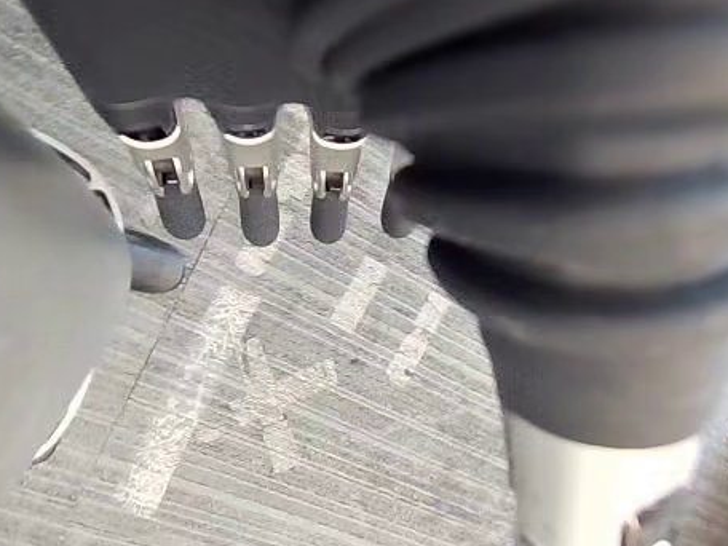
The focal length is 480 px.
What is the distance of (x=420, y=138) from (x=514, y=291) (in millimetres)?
23

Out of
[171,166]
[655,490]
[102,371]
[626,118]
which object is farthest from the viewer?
[102,371]

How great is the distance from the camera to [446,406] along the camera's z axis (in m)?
0.78

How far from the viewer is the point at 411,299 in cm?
73.0

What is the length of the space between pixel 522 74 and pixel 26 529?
2.521ft

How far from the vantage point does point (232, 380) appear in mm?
655

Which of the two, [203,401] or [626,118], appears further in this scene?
[203,401]

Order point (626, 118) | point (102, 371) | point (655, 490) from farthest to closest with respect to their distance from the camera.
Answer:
point (102, 371) → point (655, 490) → point (626, 118)

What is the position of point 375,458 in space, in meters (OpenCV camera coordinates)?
(0.018, 0.283, 0.750)

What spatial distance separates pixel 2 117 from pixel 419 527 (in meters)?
0.85

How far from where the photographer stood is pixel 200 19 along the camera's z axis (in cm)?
6.6

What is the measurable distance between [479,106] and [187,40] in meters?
0.05

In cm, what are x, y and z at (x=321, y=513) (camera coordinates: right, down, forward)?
(-6.3, 35.6, 73.1)

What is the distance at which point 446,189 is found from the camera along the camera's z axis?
2.47 inches

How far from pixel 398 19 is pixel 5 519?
0.76 metres

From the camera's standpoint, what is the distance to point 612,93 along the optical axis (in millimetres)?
43

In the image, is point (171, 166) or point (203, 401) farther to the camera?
point (203, 401)

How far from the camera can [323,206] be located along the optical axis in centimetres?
18.6

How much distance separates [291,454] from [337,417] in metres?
0.08

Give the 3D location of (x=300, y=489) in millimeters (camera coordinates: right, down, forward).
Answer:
(-92, 314, 713)

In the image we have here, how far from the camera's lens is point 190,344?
62.9 centimetres

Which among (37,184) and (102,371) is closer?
(37,184)

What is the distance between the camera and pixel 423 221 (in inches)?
2.75
